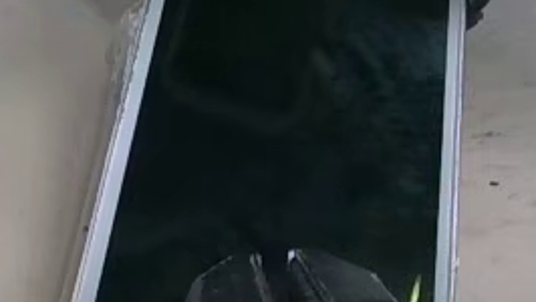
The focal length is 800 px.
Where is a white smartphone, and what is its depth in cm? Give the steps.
Pixel: (289, 119)
Endpoints: (114, 131), (453, 217)
Span in the image = √((453 − 114)² + (217 − 131)²) = 350 px
Real span ≈ 5.4 cm
Depth = focal length × real span ÷ span in the image = 800 × 5.4 ÷ 350 = 12.3 cm
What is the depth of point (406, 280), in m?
0.116
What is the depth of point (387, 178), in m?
0.121
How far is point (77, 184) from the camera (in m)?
0.133
